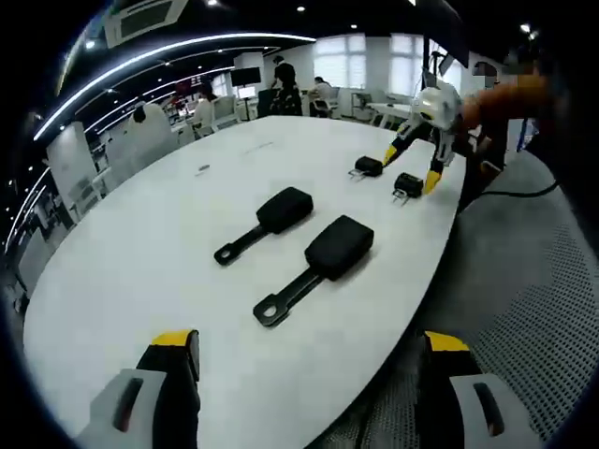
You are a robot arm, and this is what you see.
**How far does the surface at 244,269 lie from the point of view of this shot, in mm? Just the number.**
242

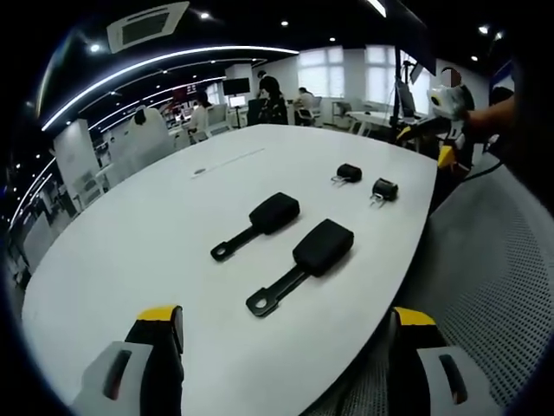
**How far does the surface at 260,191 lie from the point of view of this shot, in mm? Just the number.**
376

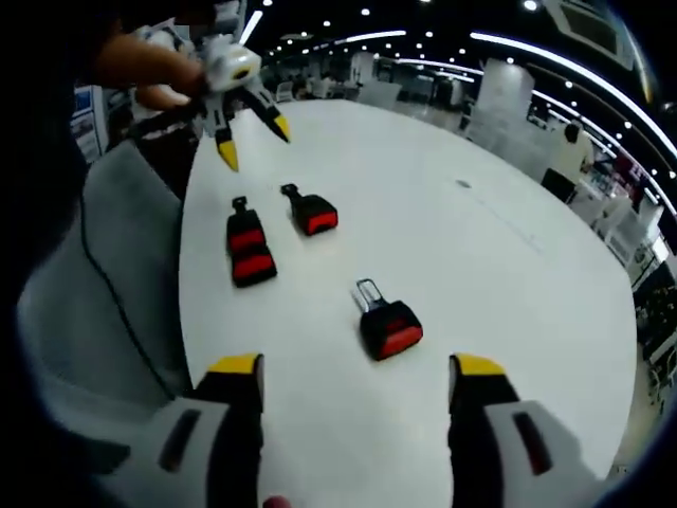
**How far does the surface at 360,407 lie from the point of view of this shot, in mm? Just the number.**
170

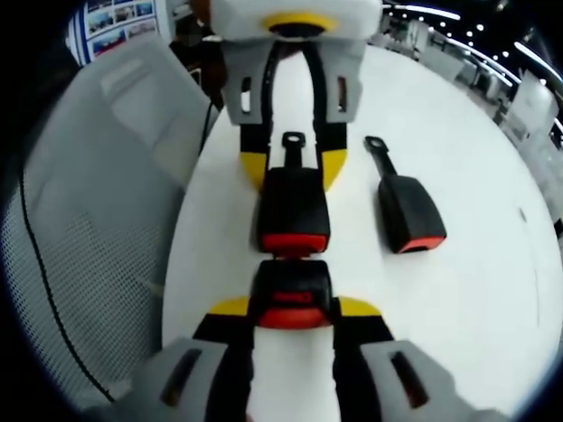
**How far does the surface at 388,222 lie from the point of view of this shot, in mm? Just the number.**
149

